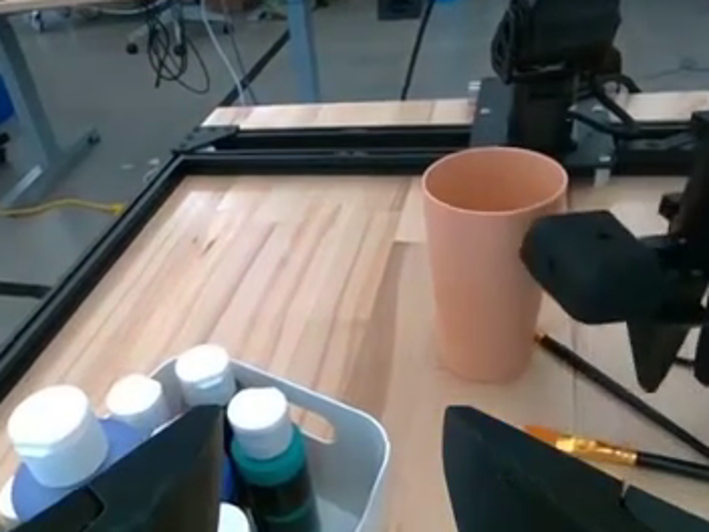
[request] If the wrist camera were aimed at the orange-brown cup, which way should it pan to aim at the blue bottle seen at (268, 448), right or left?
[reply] left
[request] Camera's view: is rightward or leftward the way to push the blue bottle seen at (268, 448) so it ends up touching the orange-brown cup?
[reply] rightward
